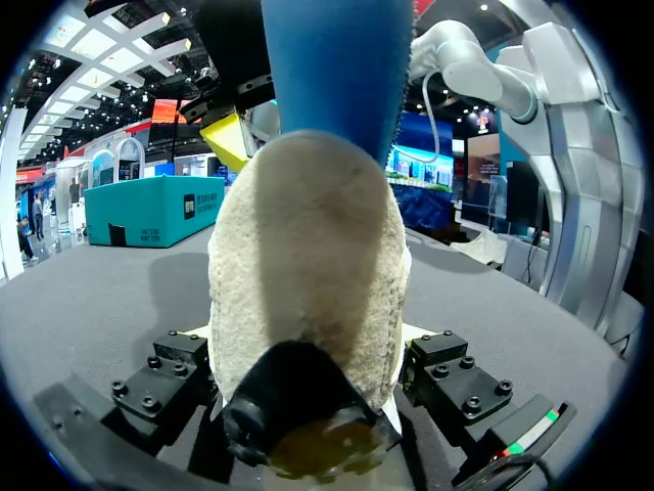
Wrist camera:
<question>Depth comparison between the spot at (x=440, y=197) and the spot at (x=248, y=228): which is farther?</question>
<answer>the spot at (x=440, y=197)</answer>
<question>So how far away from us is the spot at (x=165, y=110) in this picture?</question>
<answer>368.6 centimeters</answer>
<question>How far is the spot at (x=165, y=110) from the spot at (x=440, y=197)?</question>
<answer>637.5 centimeters</answer>
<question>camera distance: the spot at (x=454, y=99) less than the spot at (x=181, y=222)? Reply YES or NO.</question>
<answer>NO</answer>
